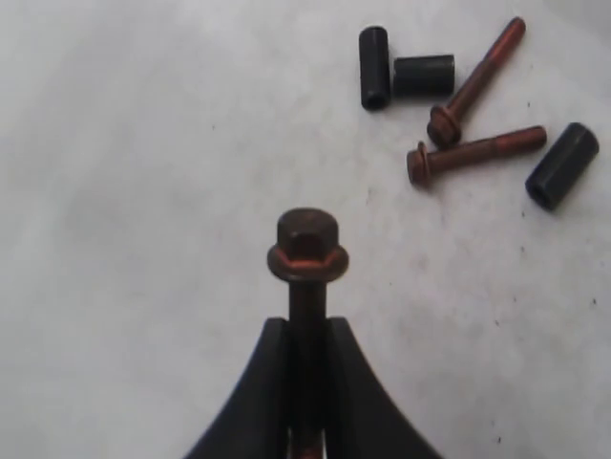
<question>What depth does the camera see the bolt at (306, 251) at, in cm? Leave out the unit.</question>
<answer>10.1</answer>
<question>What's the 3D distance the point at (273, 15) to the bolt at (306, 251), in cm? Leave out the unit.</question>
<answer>19.7</answer>
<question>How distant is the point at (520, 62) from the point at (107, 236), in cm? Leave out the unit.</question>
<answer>22.9</answer>
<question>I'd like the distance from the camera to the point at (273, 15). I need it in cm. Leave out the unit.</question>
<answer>26.0</answer>
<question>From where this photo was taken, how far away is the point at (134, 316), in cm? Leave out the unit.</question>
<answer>23.9</answer>
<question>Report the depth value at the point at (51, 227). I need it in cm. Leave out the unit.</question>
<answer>25.6</answer>
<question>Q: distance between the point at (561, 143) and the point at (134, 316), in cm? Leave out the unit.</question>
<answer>22.2</answer>
